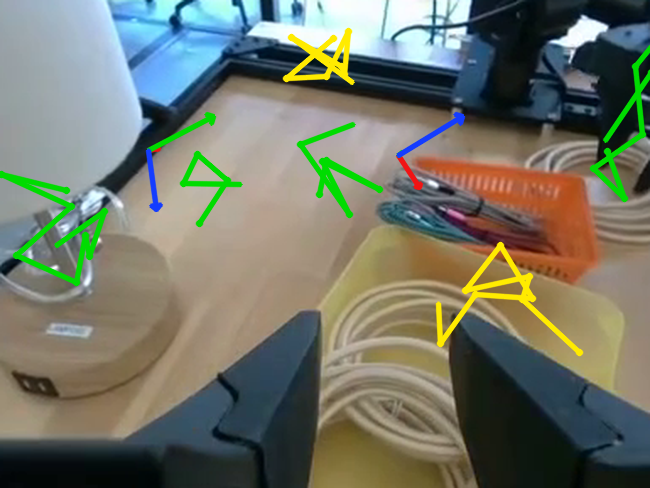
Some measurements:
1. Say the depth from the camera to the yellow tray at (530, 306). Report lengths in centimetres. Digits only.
39.4
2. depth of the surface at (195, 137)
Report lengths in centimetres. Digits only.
63.6
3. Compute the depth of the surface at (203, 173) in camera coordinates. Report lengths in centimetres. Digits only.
58.8
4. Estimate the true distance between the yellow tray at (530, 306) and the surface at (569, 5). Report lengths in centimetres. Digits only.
35.2
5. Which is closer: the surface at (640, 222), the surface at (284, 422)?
surface at (284, 422)
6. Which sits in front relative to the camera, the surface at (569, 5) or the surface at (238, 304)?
surface at (238, 304)
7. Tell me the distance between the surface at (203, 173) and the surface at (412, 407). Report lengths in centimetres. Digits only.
36.0
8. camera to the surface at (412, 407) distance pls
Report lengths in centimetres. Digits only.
33.2
